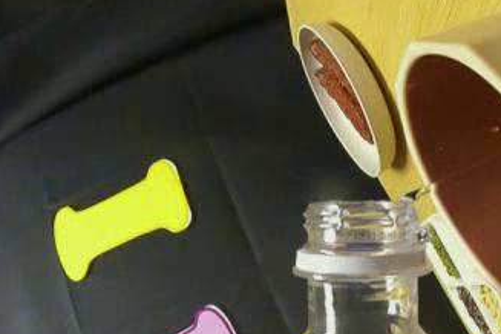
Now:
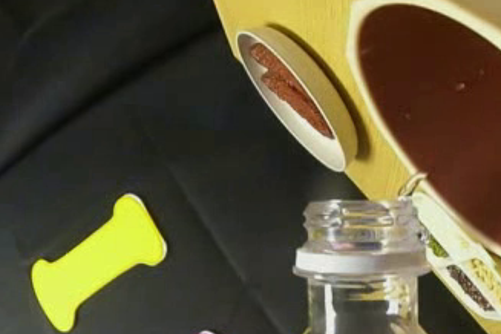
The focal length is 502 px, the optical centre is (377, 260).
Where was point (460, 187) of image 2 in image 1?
[473, 224]
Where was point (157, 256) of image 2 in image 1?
[180, 224]
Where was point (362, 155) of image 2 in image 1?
[397, 164]
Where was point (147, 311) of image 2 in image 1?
[160, 276]
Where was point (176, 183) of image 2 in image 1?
[213, 156]
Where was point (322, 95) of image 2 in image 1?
[369, 101]
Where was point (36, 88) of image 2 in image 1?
[97, 42]
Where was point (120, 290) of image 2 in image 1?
[137, 250]
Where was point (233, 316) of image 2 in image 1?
[242, 296]
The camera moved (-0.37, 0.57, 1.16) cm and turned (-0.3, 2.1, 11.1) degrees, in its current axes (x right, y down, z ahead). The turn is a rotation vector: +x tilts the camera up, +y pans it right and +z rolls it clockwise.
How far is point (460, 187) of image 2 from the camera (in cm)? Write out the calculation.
Same point in image 1: (473, 224)
Lens distortion: too large to triangulate
Depth by eye ≈ 15.5 cm
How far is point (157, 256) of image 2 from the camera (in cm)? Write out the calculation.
Same point in image 1: (180, 224)
Lens distortion: too large to triangulate
Depth by eye ≈ 81.1 cm
